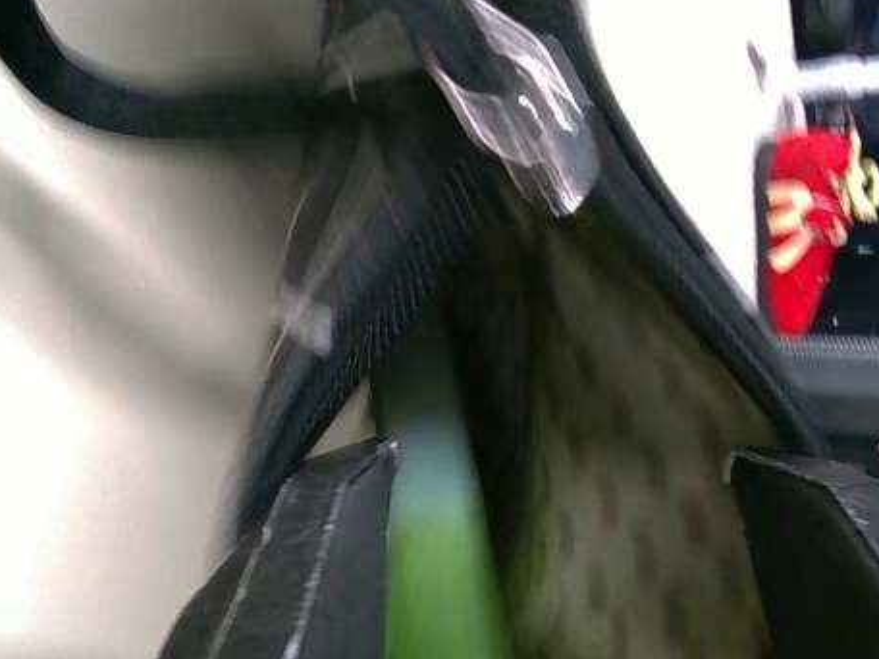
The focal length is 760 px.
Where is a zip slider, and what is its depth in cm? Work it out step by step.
Position in the image: (534, 124)
Edges: (471, 137), (564, 54)
Span in pixels = √((564 - 471)² + (137 - 54)²) = 125 px
Physical span ≈ 1.5 cm
Distance = focal length · physical span / span in pixels = 760 · 1.5 / 125 = 9.1 cm
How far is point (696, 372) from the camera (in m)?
0.110
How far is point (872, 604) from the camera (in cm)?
6.8
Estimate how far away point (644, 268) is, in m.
0.097
